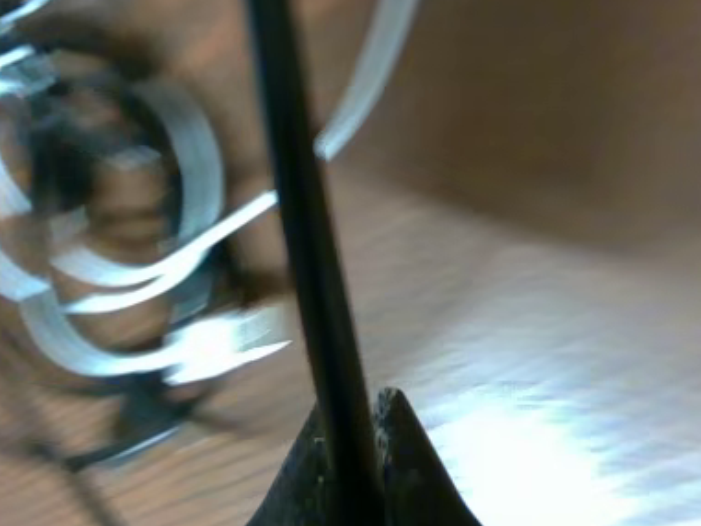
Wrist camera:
Distance, point (103, 2) to point (298, 512) in inches? -> About 6.3 in.
Distance, point (503, 420) to point (646, 214) in inches? -> About 2.4 in.
Distance, point (687, 48) to point (135, 291) in inches? -> About 6.3 in.
